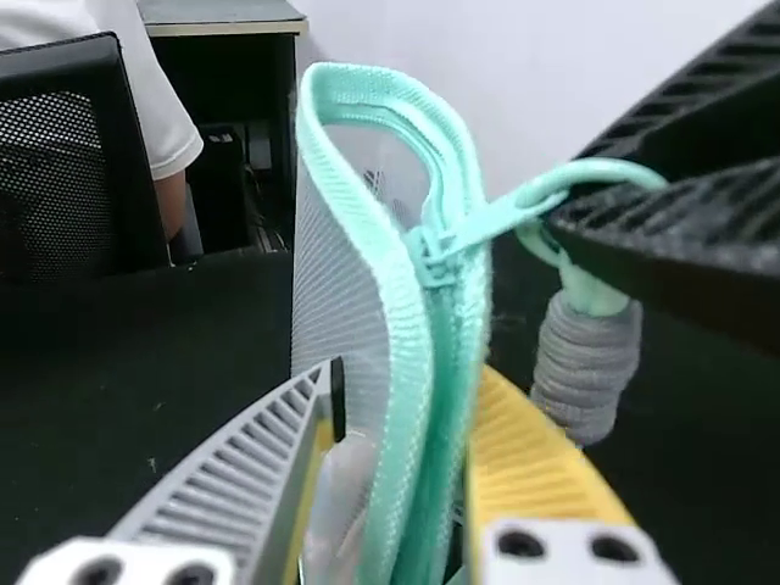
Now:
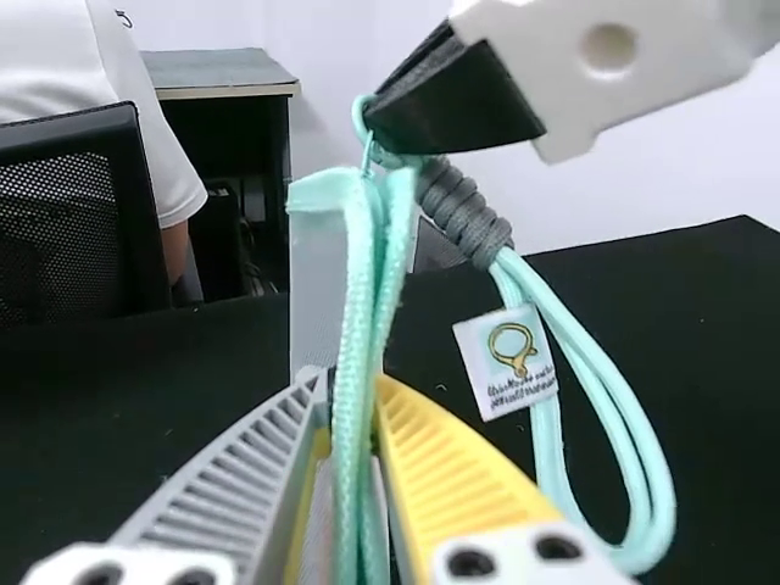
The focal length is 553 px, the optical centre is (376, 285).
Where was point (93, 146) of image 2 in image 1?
[71, 85]
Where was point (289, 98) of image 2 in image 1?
[295, 36]
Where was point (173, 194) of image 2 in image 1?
[166, 142]
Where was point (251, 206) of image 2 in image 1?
[256, 153]
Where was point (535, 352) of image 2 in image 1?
moved
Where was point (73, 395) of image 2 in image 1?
[55, 366]
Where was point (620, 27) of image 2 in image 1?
out of view
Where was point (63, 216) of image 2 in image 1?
[44, 164]
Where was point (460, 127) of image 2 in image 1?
moved
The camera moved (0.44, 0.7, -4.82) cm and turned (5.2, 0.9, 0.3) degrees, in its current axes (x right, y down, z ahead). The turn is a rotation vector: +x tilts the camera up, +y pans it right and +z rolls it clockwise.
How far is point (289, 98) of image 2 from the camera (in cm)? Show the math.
In image 1: (295, 36)
Lens distortion: small
Without the rotation = (295, 36) rotated by (-5.2, -0.9, -0.3) degrees = (288, 94)
Parallax in y = 94 - 98 = -4 px, too small to triangulate
Depth by eye ~ 182.2 cm
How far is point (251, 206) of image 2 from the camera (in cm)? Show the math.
In image 1: (256, 153)
Lens distortion: small
Without the rotation = (256, 153) rotated by (-5.2, -0.9, -0.3) degrees = (248, 205)
Parallax in x = 248 - 251 = -3 px, too small to triangulate
Depth by eye ~ 201.8 cm
